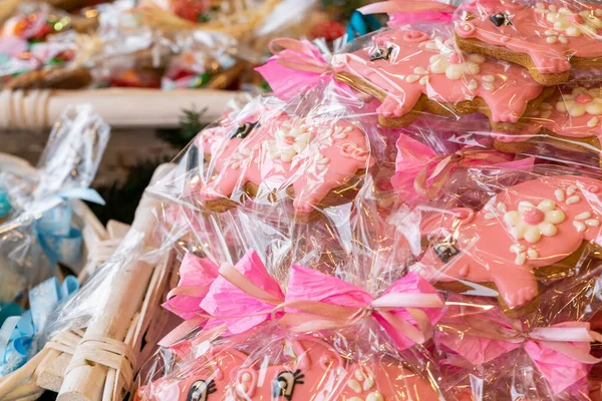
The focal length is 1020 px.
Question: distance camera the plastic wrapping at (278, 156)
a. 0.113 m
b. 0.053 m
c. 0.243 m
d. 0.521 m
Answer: d. 0.521 m

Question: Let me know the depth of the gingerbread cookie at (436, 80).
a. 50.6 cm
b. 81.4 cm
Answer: a. 50.6 cm

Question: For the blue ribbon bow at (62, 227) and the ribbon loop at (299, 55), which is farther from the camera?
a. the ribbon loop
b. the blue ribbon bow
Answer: b. the blue ribbon bow

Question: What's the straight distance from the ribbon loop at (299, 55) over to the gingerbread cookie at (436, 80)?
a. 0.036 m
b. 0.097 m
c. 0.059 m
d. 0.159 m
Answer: b. 0.097 m

